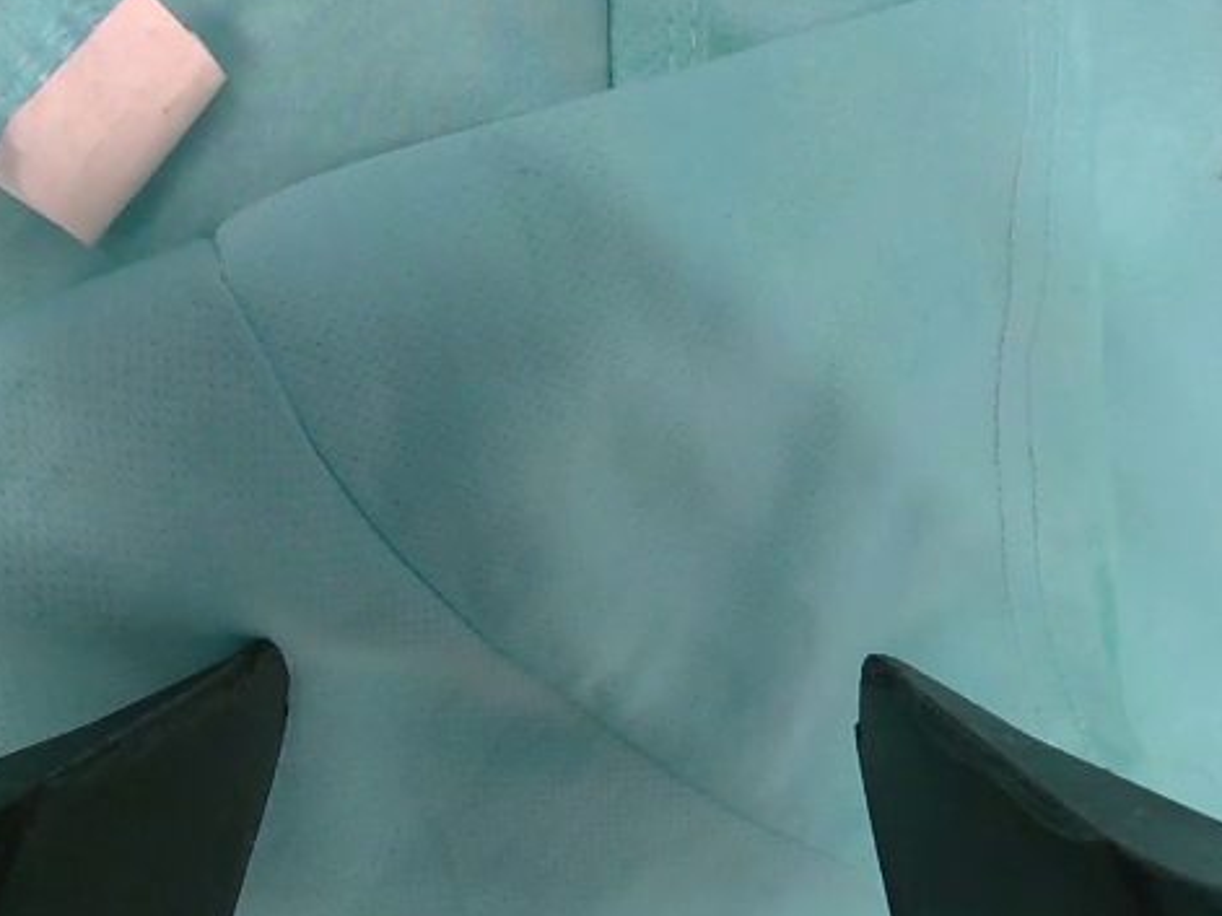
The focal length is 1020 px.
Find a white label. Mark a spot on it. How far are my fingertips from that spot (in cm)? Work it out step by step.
Where the fingertips would meet: pixel (562, 677), depth: about 14.9 cm
White label: pixel (102, 110), depth: about 11.8 cm
Forward = object depth - fingertip depth = 11.8 - 14.9 = -3.1 cm
Right of the fingertips: about -5.3 cm
Down from the fingertips: about -7.0 cm
Distance = sqrt(forward^2 + right^2 + down^2) = sqrt((-3.1)^2 + (-5.3)^2 + (-7.0)^2) = 9.3 cm
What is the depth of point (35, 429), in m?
0.13
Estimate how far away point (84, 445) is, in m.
0.13
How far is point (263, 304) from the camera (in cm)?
13.6
